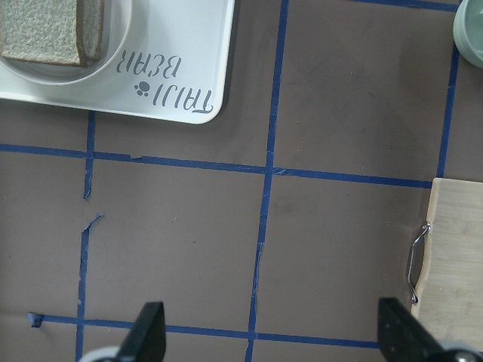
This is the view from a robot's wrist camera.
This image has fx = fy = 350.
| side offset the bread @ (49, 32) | 24.9 centimetres to the left. |
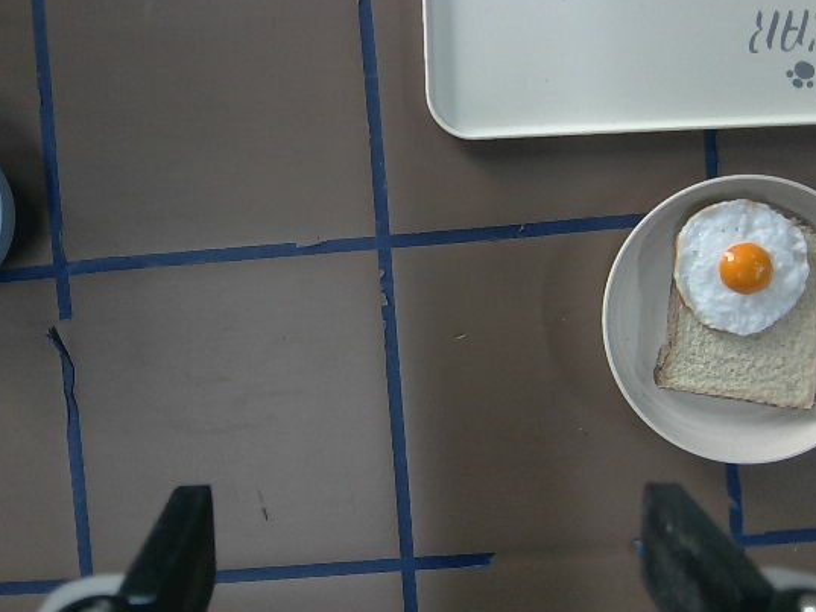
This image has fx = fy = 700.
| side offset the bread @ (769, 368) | 26.5 centimetres to the right. |
